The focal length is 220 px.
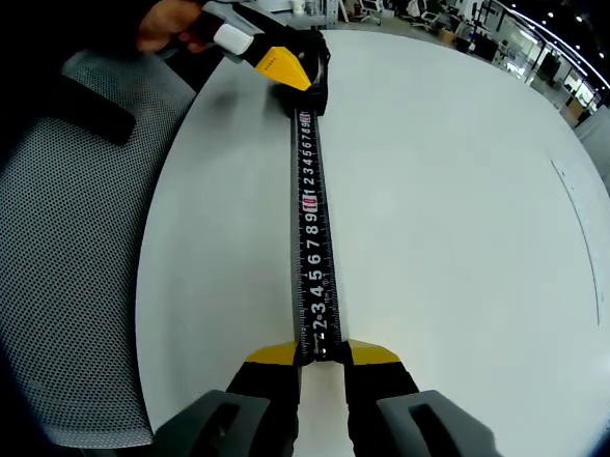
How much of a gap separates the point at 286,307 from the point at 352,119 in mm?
187

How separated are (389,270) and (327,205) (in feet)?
0.20

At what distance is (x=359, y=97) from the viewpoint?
0.729ft

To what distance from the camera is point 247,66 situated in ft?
0.95

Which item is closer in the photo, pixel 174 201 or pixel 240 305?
pixel 240 305

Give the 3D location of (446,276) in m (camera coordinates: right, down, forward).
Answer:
(0.102, 0.033, 0.132)

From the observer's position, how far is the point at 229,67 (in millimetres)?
299

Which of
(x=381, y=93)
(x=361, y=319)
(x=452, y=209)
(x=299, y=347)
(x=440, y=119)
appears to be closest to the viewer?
(x=299, y=347)

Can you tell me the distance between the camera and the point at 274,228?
0.16 meters

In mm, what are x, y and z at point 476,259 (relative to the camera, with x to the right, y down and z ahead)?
(136, 23, 135)

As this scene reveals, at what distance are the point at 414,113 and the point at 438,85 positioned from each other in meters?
0.13

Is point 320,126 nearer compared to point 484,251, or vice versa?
point 484,251

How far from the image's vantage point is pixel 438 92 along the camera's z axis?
0.768 feet

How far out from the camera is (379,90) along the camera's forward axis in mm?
230

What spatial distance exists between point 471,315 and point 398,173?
0.13 metres

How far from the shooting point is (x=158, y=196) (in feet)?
0.60

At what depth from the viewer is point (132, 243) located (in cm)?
17.4

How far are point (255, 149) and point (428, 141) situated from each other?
17.3 cm

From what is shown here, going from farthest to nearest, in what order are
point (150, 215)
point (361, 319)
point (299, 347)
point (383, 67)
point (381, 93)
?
point (383, 67)
point (381, 93)
point (150, 215)
point (361, 319)
point (299, 347)

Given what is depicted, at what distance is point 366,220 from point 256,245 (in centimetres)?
8.1

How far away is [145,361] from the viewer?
0.390ft

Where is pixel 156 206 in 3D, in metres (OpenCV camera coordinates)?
(-0.145, -0.023, 0.179)

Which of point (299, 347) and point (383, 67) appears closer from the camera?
point (299, 347)
